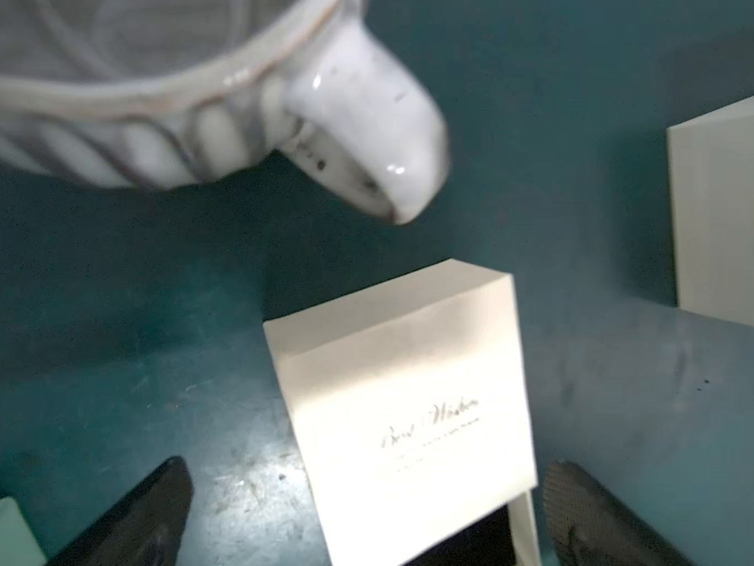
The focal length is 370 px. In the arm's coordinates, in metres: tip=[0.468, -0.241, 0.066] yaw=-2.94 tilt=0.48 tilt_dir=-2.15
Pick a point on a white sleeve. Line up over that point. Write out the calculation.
White sleeve: at (406, 411)
Spot straight below the gripper: (359, 460)
Gap right in the picture ≈ 0.015 m
Gap up in the picture ≈ 0.011 m
Picture right, in the arm's axes = (cos(yaw), sin(yaw)) = (cos(-2.94), sin(-2.94)) = (-0.980, -0.200)
Picture up, in the arm's axes = (-sin(yaw), cos(yaw)) = (0.200, -0.980)
Move = gap right × picture right + gap up × picture up = 0.015 × (-0.980, -0.200) + 0.011 × (0.200, -0.980) = (-0.012, -0.014) m
Target = tip + move = (0.468, -0.241) + (-0.012, -0.014) = (0.456, -0.255) m
Distance to move = √((-0.012)² + (-0.014)²) = 0.018 m
Lined up before the move (within 0.02 m)? 0.018 < 0.02, so yes
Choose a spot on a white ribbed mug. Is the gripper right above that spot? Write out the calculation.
White ribbed mug: at (133, 97)
Spot straight below the gripper: (359, 460)
Gap right in the picture ≈ -0.041 m
Gap up in the picture ≈ 0.078 m
Picture right, in the arm's axes = (cos(yaw), sin(yaw)) = (cos(-2.94), sin(-2.94)) = (-0.980, -0.200)
Picture up, in the arm's axes = (-sin(yaw), cos(yaw)) = (0.200, -0.980)
Move = gap right × picture right + gap up × picture up = -0.041 × (-0.980, -0.200) + 0.078 × (0.200, -0.980) = (0.056, -0.068) m
Target = tip + move = (0.468, -0.241) + (0.056, -0.068) = (0.524, -0.309) m
Distance to move = √(0.056² + (-0.068)²) = 0.088 m
Lined up (within 0.02 m)? 0.088 ≥ 0.02, so no
